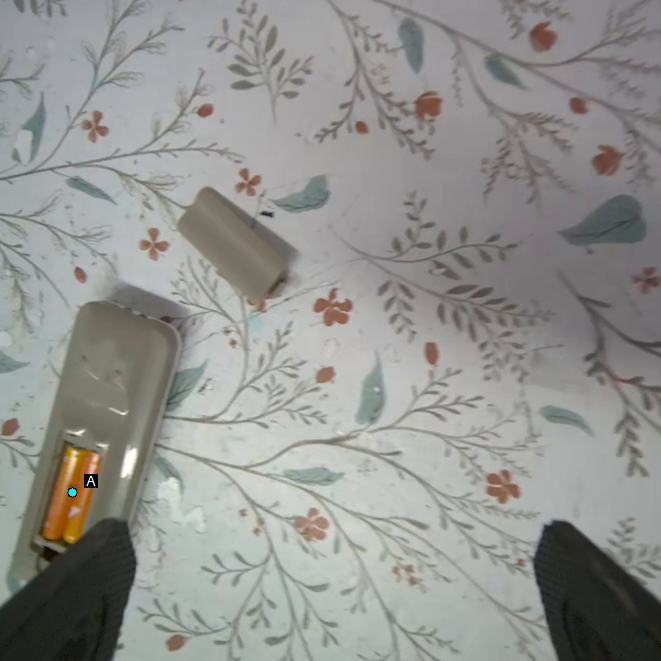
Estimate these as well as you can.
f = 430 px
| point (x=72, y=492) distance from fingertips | 16 centimeters |
